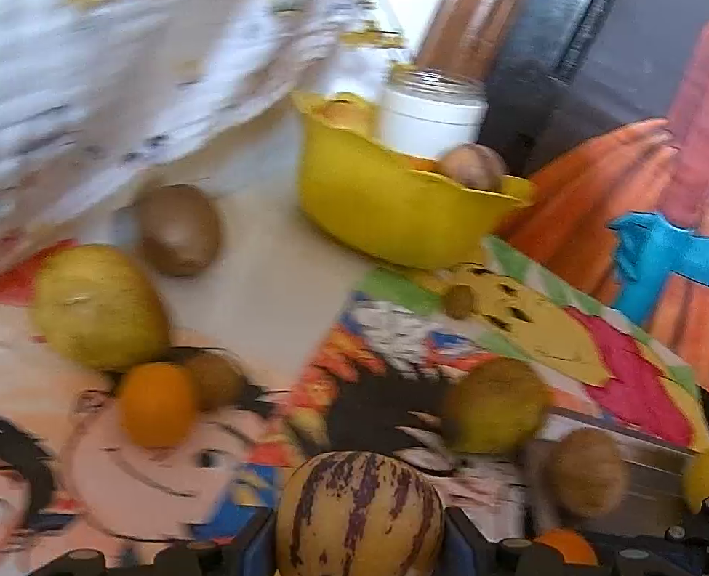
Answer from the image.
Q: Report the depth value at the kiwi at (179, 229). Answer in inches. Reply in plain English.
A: The estimated depth of the kiwi at (179, 229) from the camera is 11.9 inches.
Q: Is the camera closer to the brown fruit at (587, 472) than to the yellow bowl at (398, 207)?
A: Yes
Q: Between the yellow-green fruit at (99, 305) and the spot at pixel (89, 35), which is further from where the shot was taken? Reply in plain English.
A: In terms of distance to the camera, between the spot at pixel (89, 35) and the yellow-green fruit at (99, 305) the larger belongs to the yellow-green fruit at (99, 305).
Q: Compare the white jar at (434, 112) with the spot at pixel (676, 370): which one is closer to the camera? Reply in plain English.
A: In this photo, of the white jar at (434, 112) and the spot at pixel (676, 370), the one closer to the camera is the white jar at (434, 112).
